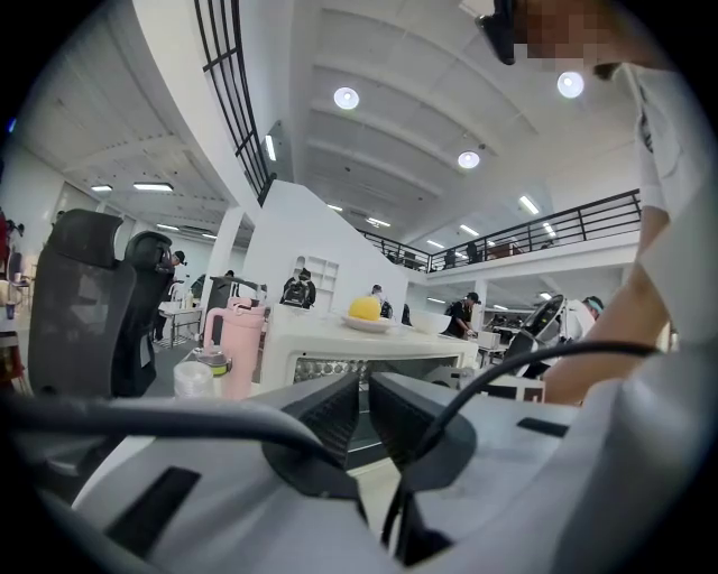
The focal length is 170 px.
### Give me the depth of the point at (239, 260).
Its depth is about 348 centimetres.

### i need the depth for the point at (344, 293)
About 374 centimetres.

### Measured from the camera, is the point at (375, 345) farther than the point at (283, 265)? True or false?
False

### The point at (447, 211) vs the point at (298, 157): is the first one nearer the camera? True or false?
False

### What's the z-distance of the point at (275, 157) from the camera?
About 375 centimetres from the camera.

